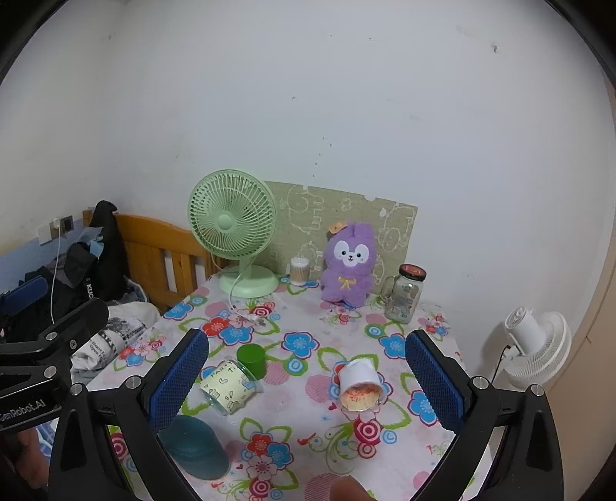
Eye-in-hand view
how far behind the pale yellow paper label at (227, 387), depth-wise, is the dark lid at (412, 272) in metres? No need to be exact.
0.24 m
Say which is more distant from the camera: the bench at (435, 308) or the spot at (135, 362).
The bench at (435, 308)
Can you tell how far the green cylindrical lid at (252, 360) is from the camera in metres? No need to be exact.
0.36 m
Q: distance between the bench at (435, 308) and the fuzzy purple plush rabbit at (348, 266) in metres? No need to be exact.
0.32 m
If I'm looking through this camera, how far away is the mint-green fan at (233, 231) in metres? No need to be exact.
0.50 m
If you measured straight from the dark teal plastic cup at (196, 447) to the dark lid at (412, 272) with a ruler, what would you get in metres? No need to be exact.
0.54 m
